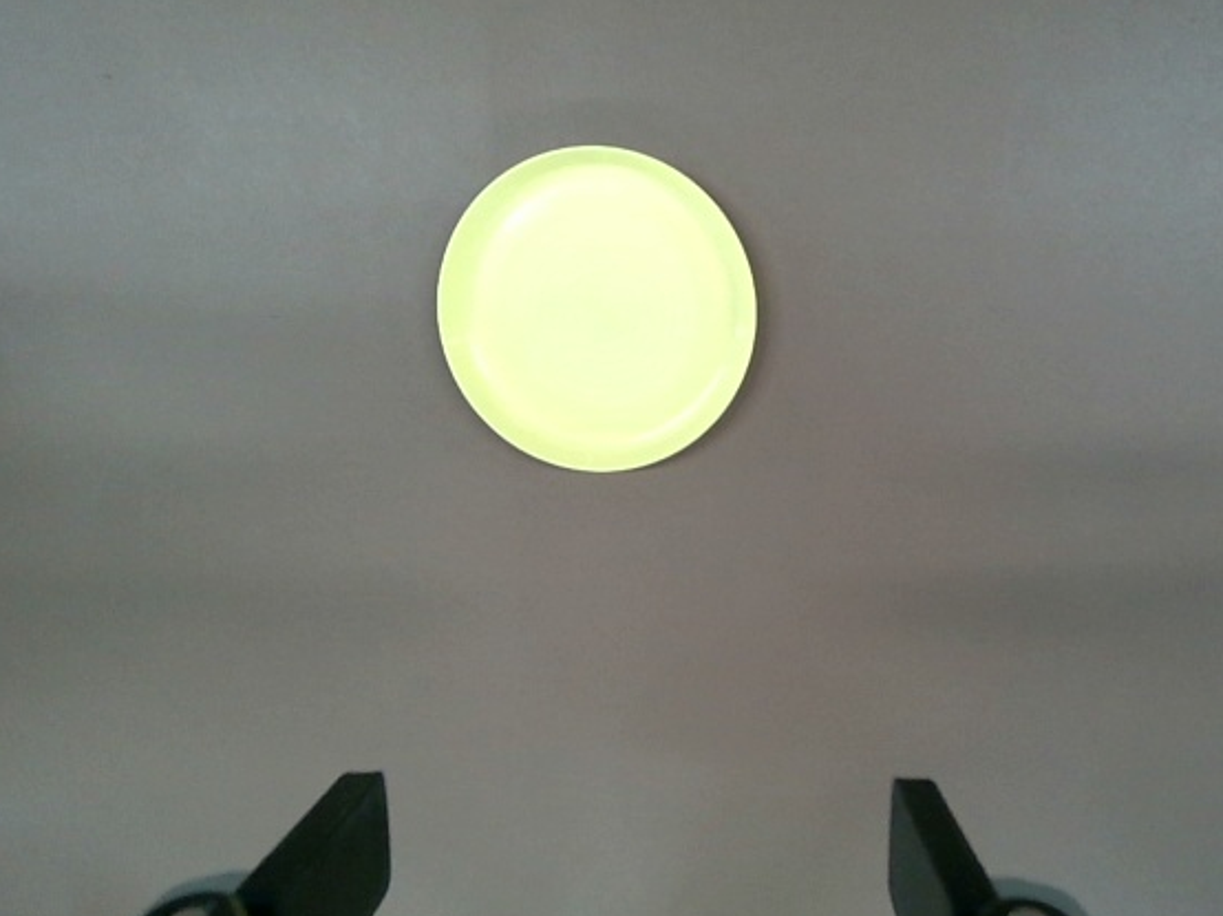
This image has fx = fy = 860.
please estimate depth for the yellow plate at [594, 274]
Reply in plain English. The yellow plate at [594, 274] sits 496 millimetres from the camera.
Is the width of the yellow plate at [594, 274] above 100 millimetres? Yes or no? yes
